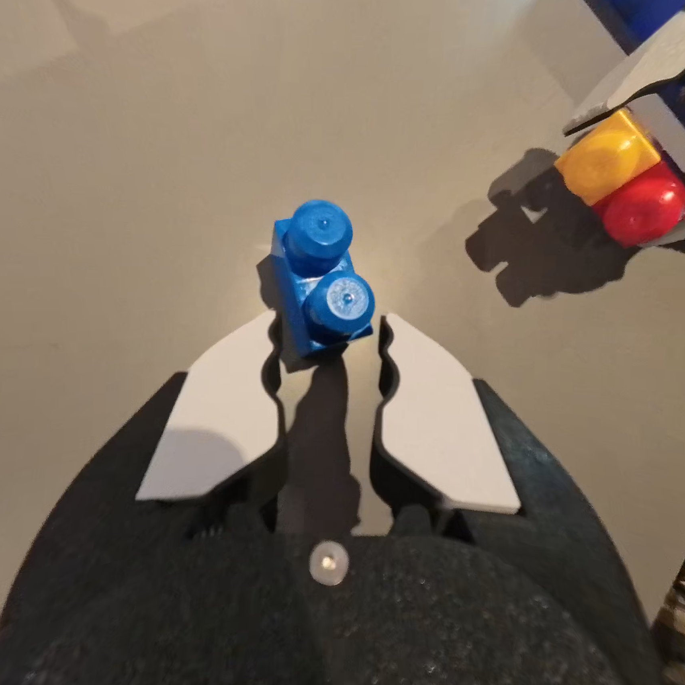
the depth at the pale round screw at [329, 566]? 5.2 centimeters.
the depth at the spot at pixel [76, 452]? 14.6 centimeters.
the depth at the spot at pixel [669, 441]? 24.8 centimeters.
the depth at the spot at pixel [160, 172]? 17.3 centimeters.
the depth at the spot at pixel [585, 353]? 23.8 centimeters.
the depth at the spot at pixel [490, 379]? 21.3 centimeters.
